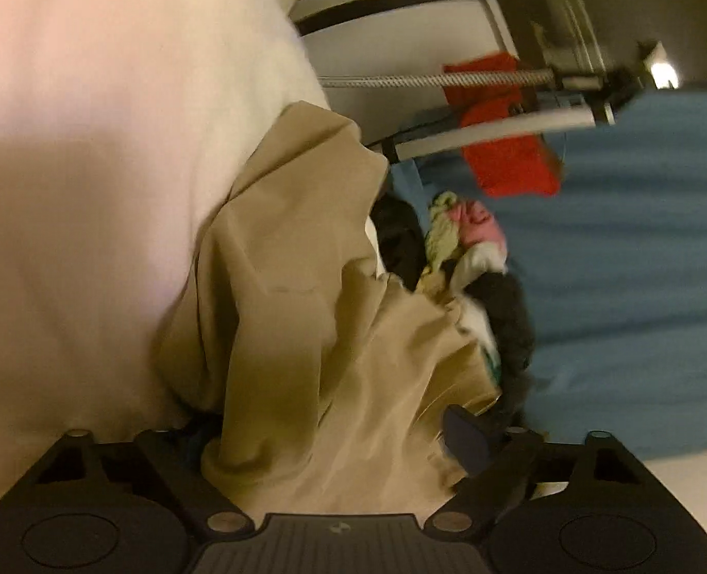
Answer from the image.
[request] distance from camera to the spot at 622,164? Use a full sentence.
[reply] The distance between the lens and the spot at 622,164 is 0.958 metres.
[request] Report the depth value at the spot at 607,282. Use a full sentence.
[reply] The estimated depth of the spot at 607,282 from the camera is 1.136 metres.
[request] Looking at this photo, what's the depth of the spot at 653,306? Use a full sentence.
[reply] The range from the camera to the spot at 653,306 is 1.085 metres.
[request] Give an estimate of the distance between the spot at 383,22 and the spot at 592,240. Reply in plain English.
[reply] Straight-line distance, the spot at 383,22 to the spot at 592,240: 1.020 metres.
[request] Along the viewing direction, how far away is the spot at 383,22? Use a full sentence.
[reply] The scene depth at the spot at 383,22 is 1.077 metres.
